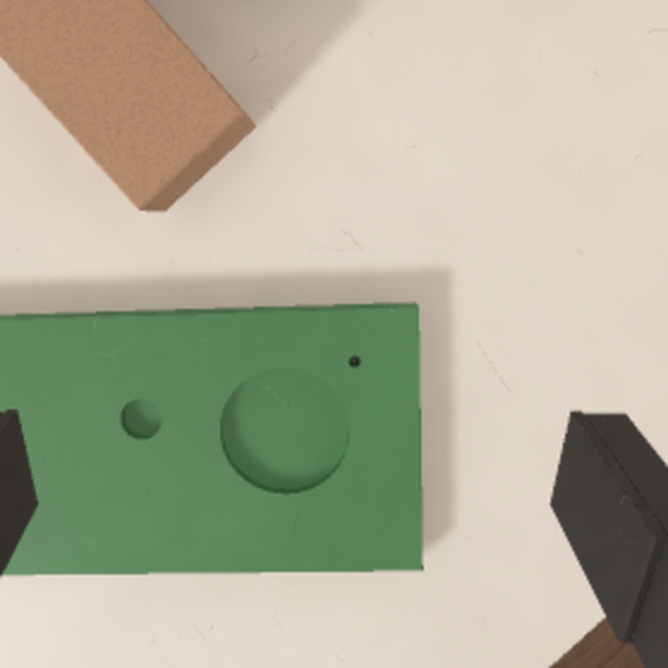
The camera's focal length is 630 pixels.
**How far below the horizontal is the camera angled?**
80 deg

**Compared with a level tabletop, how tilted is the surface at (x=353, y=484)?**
0 deg

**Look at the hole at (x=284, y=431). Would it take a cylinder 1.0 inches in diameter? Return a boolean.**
true

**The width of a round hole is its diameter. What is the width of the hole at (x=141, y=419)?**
0.6 inches

